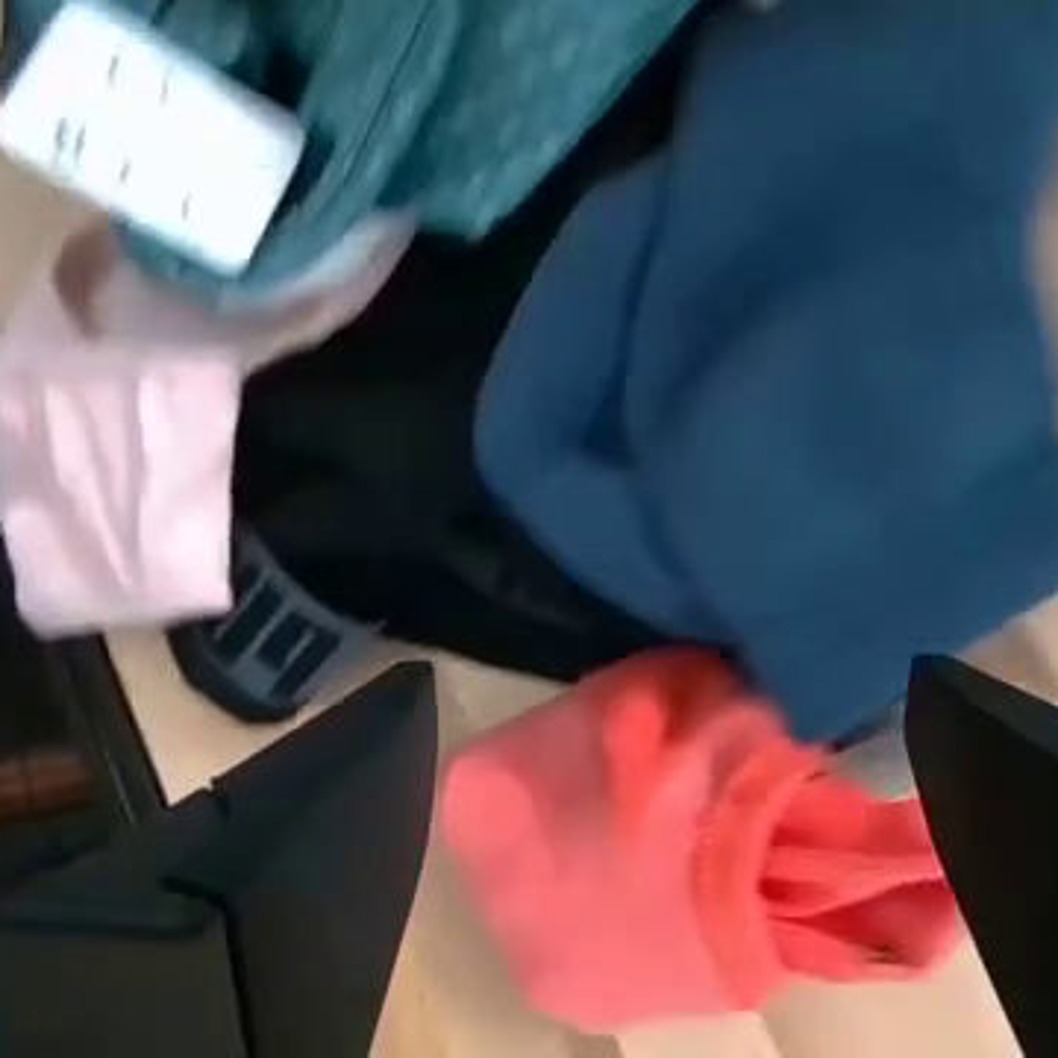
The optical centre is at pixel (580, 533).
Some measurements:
Query: camera frame is x right, y down, z forward. where is the white tag, in cm?
Result: [-9.4, -8.4, 19.3]
